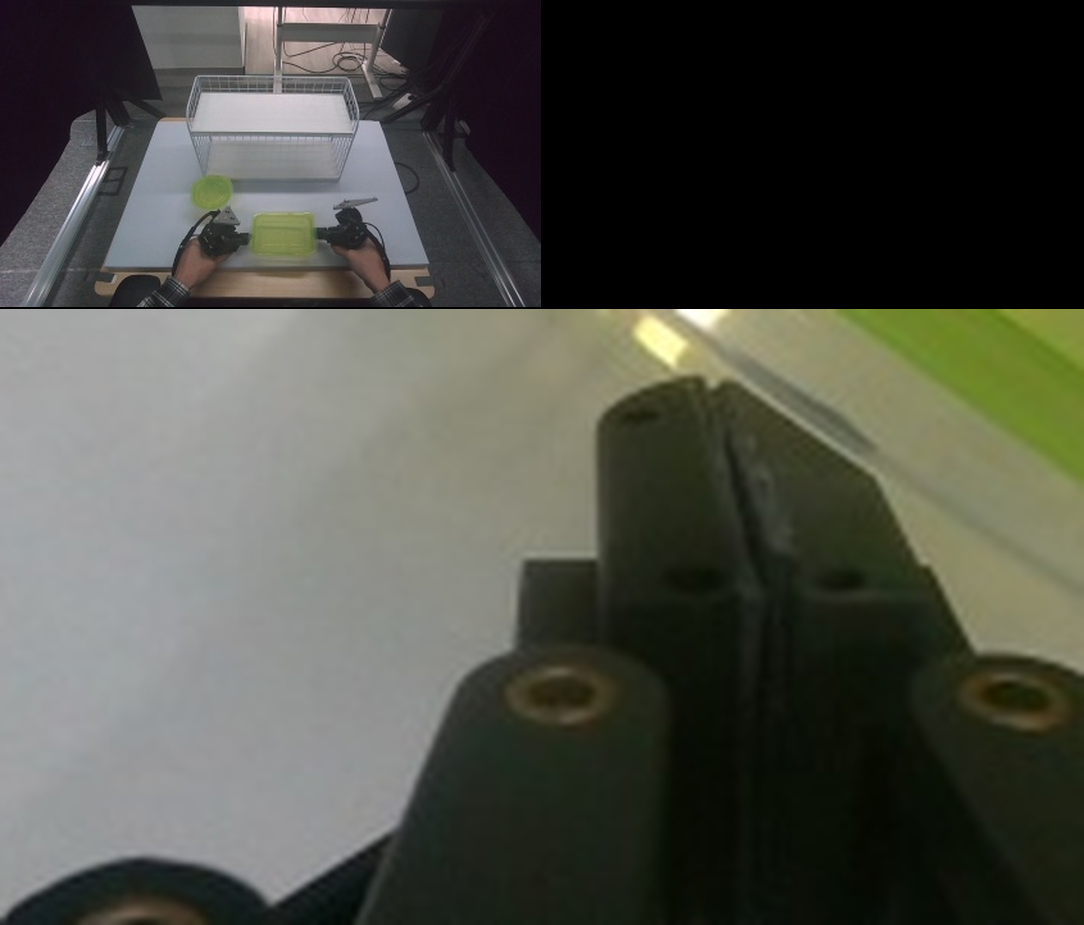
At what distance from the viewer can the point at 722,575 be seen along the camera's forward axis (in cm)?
9.0

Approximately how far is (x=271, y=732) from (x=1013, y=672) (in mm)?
66

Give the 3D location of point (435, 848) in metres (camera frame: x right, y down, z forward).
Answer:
(-0.005, 0.011, 0.066)

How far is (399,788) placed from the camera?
118mm

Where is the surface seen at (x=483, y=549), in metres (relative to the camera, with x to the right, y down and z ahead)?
(-0.005, -0.006, 0.126)

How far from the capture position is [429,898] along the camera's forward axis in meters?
0.063

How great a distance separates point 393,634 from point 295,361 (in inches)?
1.18

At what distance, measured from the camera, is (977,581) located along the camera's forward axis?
0.410 feet

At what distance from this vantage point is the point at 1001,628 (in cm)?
12.3

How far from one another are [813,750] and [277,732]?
52 millimetres

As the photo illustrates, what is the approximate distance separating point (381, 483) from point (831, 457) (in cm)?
4.4

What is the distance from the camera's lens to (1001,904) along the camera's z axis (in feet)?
0.208

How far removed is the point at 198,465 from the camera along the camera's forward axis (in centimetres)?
12.5

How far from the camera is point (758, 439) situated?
0.112 metres

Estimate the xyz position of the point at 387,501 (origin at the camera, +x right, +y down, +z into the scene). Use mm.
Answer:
(-15, -11, 127)

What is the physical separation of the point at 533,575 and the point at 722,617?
0.058 ft

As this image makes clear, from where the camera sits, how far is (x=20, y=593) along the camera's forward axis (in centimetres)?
11.9

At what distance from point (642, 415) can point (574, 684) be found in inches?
1.78
